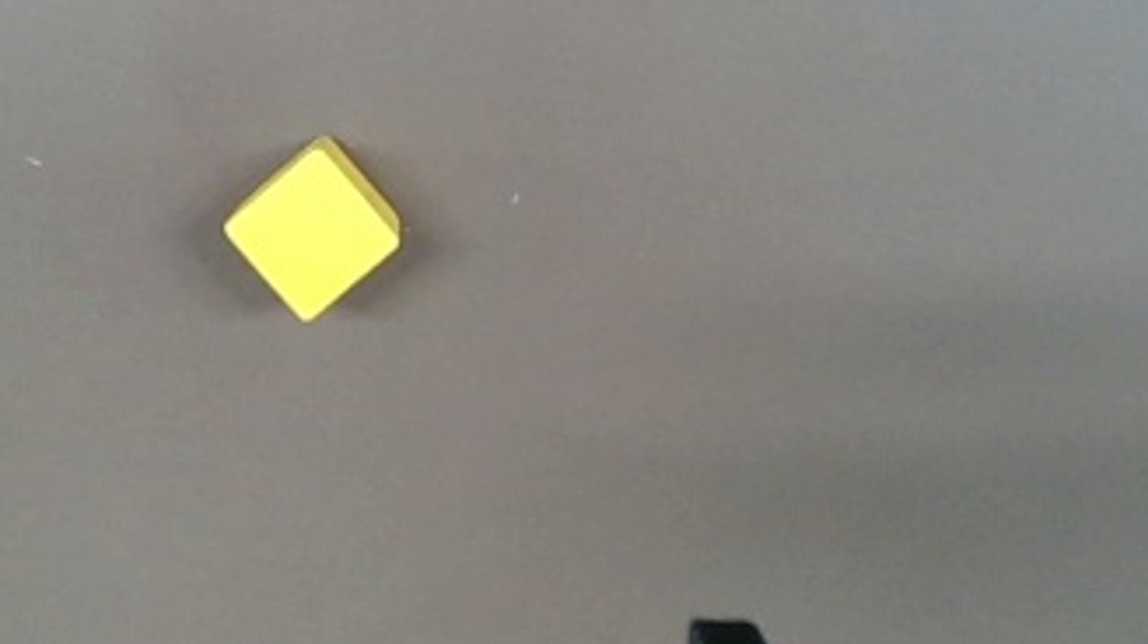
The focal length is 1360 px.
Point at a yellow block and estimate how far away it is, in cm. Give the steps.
Location: (316, 225)
Edge pixels: (262, 276), (367, 184)
Size in the image = sqrt((367 - 262)^2 + (276 - 184)^2) = 140 px
True size ≈ 5.3 cm
Distance from the camera = focal length * true size / size in the image = 1360 * 5.3 / 140 = 51.5 cm
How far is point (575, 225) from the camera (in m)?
0.562
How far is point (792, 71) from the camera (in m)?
0.551
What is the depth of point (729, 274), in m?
0.563
